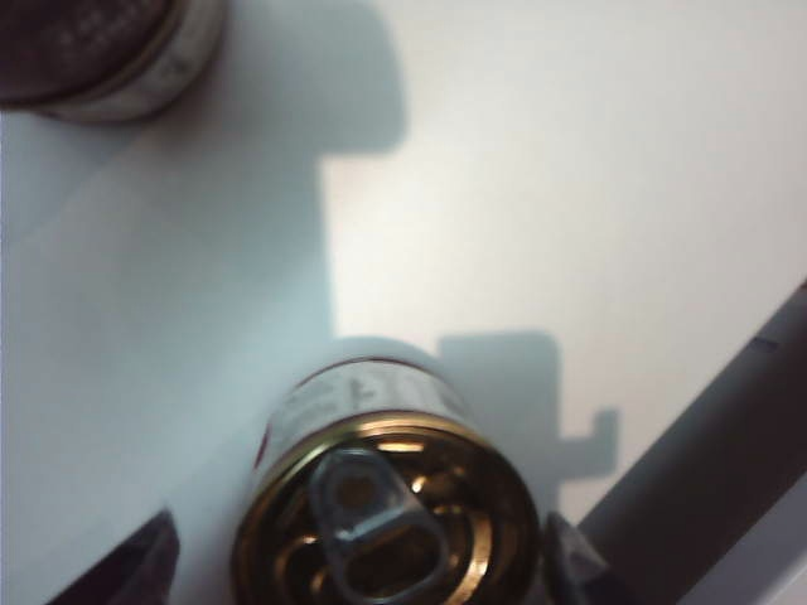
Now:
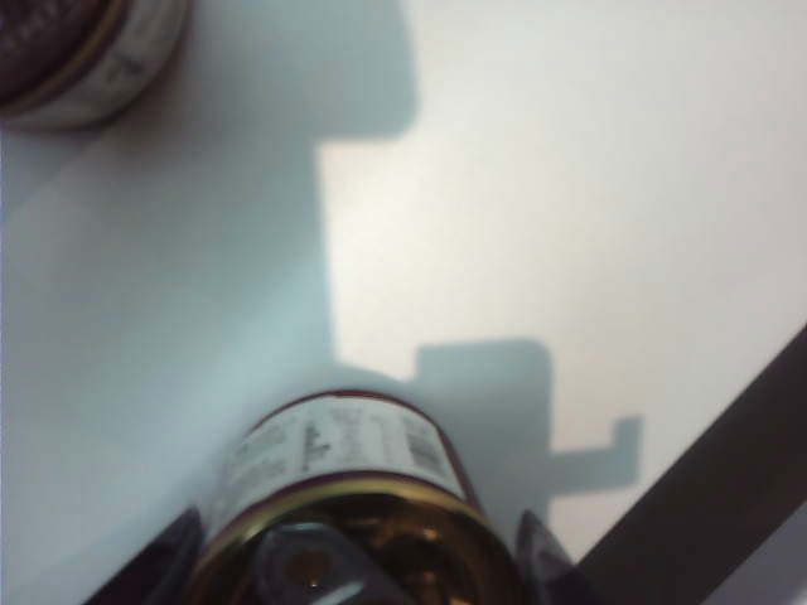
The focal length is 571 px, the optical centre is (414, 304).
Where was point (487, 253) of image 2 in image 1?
[483, 249]
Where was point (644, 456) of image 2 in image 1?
[622, 445]
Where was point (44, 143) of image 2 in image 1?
[94, 135]
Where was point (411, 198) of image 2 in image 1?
[416, 196]
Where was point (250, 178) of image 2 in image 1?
[273, 173]
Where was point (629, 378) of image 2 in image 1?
[612, 370]
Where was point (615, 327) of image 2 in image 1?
[599, 321]
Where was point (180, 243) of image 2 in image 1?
[209, 229]
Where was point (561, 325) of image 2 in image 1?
[549, 318]
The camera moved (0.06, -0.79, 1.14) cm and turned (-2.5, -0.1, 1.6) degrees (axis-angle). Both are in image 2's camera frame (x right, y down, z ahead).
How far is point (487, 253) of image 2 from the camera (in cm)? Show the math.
In image 1: (483, 249)
Lens distortion: small
With the camera's turn undone = (483, 249) rotated by (2.5, 0.1, -1.6) degrees = (482, 222)
Parallax in y = 222 − 253 = -31 px
Pixels from centre = 222 − 304 = -82 px
Depth = (focal length × move down − pixels from centre × move ahead) / parallax = (571 × (-0.79) − (-82) × 1.14) / (-31) = (-451.09 − (-93.48)) / (-31) = -357.61 / (-31) = 11.5 cm
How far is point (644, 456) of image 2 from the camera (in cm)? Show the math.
In image 1: (622, 445)
Lens distortion: small
With the camera's turn undone = (622, 445) rotated by (2.5, 0.1, -1.6) degrees = (625, 413)
Parallax in y = 413 − 456 = -43 px
Pixels from centre = 413 − 304 = 109 px
Depth = (focal length × move down − pixels from centre × move ahead) / parallax = (571 × (-0.79) − 109 × 1.14) / (-43) = (-451.09 − 124.26) / (-43) = -575.35 / (-43) = 13.4 cm
